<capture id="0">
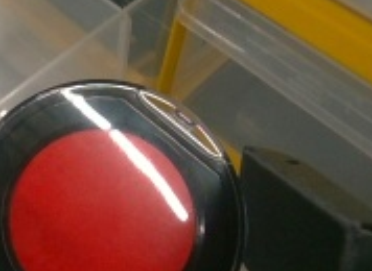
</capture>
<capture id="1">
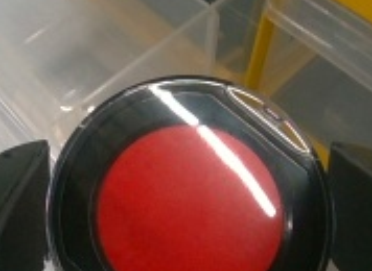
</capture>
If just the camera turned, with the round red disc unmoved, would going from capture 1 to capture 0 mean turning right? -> yes
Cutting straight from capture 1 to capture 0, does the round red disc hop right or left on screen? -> left
